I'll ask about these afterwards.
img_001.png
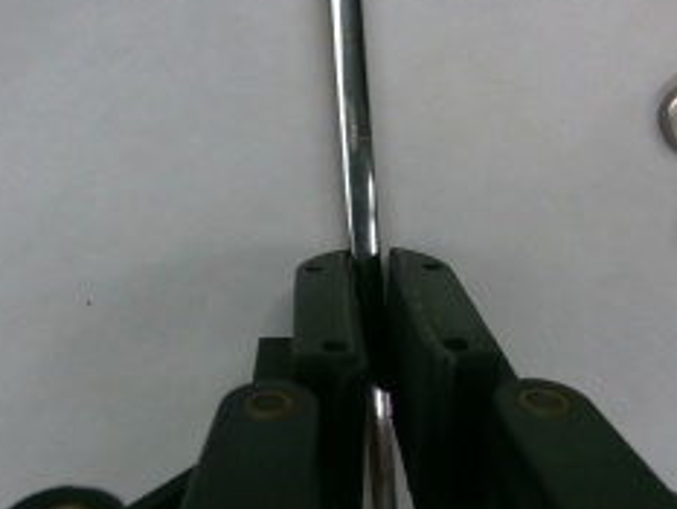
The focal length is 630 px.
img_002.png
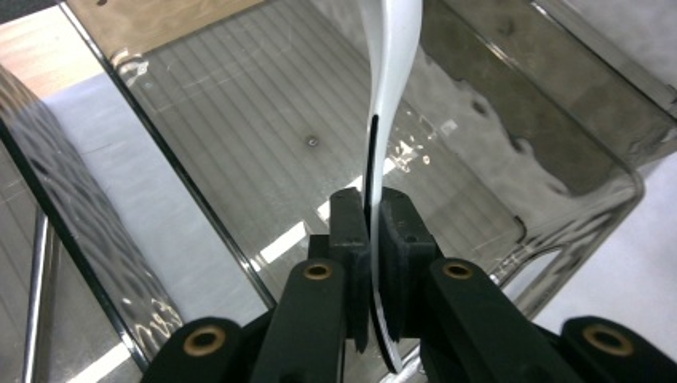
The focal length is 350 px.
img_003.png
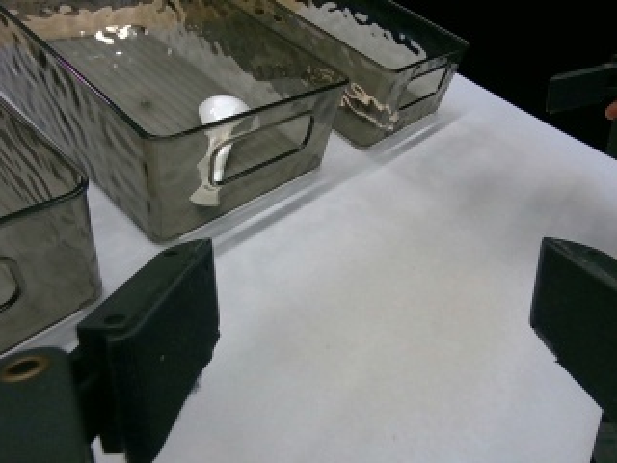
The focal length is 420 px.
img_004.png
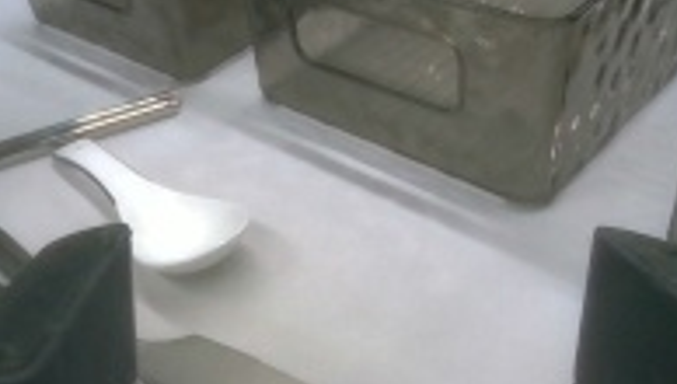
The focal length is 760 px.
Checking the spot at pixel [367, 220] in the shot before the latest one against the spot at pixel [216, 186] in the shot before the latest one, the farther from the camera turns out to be the spot at pixel [367, 220] in the shot before the latest one.
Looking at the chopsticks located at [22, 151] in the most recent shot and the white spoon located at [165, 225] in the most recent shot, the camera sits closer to the white spoon.
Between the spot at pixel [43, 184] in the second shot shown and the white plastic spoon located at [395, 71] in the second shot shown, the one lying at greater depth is the spot at pixel [43, 184] in the second shot shown.
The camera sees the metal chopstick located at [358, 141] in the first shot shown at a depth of 104 mm.
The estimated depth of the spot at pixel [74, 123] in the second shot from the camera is 205 mm.
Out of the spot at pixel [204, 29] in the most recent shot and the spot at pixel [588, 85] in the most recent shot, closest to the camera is the spot at pixel [588, 85] in the most recent shot.
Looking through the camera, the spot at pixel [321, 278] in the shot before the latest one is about 258 mm away.
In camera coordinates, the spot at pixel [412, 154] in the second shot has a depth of 224 mm.
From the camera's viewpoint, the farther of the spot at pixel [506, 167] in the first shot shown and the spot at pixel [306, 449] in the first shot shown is the spot at pixel [506, 167] in the first shot shown.
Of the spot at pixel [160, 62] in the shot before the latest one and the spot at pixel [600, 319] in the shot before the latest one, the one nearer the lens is the spot at pixel [600, 319] in the shot before the latest one.
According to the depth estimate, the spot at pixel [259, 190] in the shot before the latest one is 289 mm from the camera.
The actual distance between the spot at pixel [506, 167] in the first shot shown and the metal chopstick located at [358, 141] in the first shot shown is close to 25 mm.
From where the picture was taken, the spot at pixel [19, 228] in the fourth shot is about 304 mm away.
